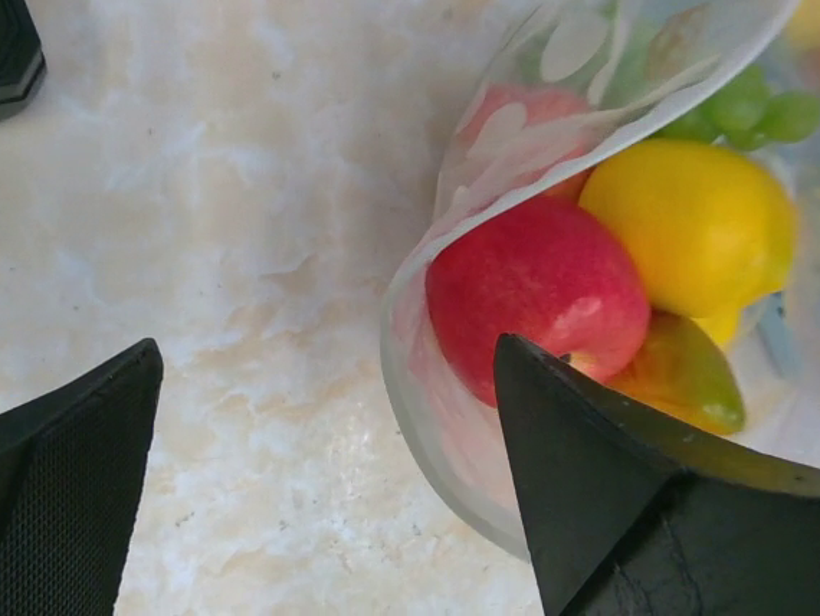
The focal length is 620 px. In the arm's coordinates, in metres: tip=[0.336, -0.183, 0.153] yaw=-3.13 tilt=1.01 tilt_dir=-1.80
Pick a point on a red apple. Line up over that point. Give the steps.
Red apple: pixel (534, 278)
Going straight down, the gripper lands at: (221, 341)
Gap right in the image ≈ 0.077 m
Gap up in the image ≈ 0.022 m
Image right, in the arm's axes = (cos(yaw), sin(yaw)) = (cos(-3.13), sin(-3.13)) = (-1.000, -0.012)
Image up, in the arm's axes = (-sin(yaw), cos(yaw)) = (0.012, -1.000)
Move = gap right · image right + gap up · image up = 0.077 · (-1.000, -0.012) + 0.022 · (0.012, -1.000) = (-0.077, -0.023) m
Target = tip + move = (0.336, -0.183) + (-0.077, -0.023) = (0.259, -0.206) m
Length of the move = √((-0.077)² + (-0.023)²) = 0.080 m
Lined up to begin with (within 0.02 m)? 0.080 ≥ 0.02, so no
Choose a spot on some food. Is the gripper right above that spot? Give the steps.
Food: pixel (678, 379)
Going straight down, the gripper lands at: (221, 341)
Gap right in the image ≈ 0.139 m
Gap up in the image ≈ -0.011 m
Image right, in the arm's axes = (cos(yaw), sin(yaw)) = (cos(-3.13), sin(-3.13)) = (-1.000, -0.012)
Image up, in the arm's axes = (-sin(yaw), cos(yaw)) = (0.012, -1.000)
Move = gap right · image right + gap up · image up = 0.139 · (-1.000, -0.012) + (-0.011) · (0.012, -1.000) = (-0.139, 0.009) m
Target = tip + move = (0.336, -0.183) + (-0.139, 0.009) = (0.197, -0.174) m
Length of the move = √((-0.139)² + 0.009²) = 0.139 m
Lined up (within 0.02 m)? 0.139 ≥ 0.02, so no
